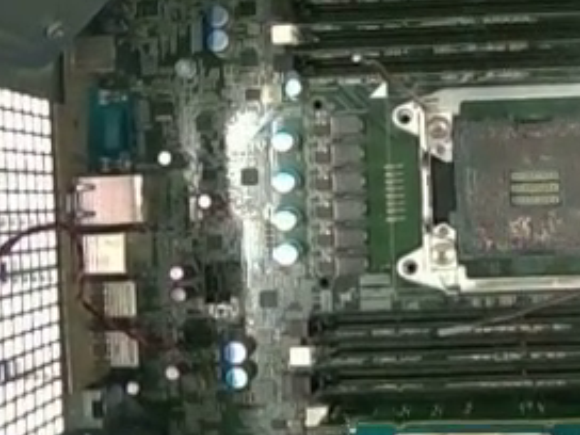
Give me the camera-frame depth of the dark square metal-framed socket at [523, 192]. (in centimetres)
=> 30 centimetres
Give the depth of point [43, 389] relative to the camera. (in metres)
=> 0.29 metres
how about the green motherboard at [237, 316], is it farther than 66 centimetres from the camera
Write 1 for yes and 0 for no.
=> 0
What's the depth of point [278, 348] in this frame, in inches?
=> 13 inches
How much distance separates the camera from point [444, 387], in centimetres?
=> 31 centimetres
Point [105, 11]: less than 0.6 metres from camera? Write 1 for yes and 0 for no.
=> 1
